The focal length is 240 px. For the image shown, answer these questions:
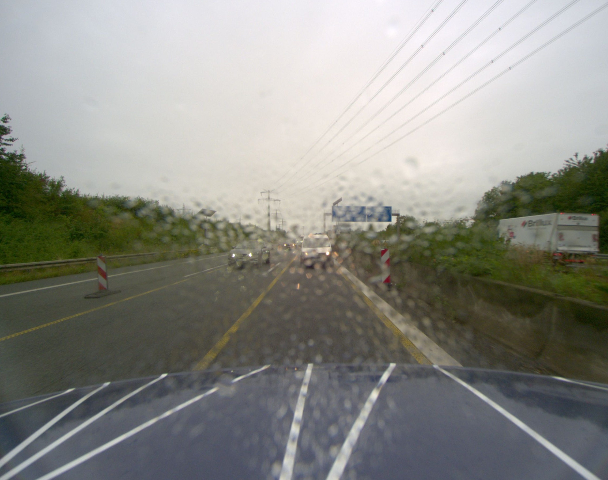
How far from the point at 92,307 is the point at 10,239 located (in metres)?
12.8

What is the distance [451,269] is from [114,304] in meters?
8.57

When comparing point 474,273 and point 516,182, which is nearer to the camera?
point 474,273

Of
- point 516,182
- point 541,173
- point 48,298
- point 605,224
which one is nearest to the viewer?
point 48,298

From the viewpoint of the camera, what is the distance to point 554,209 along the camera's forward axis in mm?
28580

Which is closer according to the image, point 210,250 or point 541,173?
point 210,250

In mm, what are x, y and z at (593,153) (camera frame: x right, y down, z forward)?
(30754, -9159, 24919)

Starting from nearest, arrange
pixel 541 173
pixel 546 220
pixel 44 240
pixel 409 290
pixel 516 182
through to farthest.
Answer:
pixel 409 290
pixel 546 220
pixel 44 240
pixel 541 173
pixel 516 182

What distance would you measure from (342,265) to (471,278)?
34.9 feet

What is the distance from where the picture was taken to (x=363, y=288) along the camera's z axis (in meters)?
7.74

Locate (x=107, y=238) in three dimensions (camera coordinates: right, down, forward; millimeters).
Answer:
(-16212, -105, 20705)

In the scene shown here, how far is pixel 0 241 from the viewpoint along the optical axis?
47.1ft

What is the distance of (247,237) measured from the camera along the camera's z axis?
72405mm

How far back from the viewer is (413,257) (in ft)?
19.4

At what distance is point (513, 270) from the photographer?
3.83 m

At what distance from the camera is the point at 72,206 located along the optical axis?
21774 mm

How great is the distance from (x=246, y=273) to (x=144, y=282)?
4344 millimetres

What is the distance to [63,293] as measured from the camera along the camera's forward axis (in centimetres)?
873

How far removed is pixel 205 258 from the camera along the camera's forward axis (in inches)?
919

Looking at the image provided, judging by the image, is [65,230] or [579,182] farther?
[579,182]

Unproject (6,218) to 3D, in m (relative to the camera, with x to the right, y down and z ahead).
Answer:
(-19.02, -1.38, 16.23)

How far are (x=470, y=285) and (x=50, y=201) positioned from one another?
99.2 feet

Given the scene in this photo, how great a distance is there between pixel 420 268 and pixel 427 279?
12.4 inches
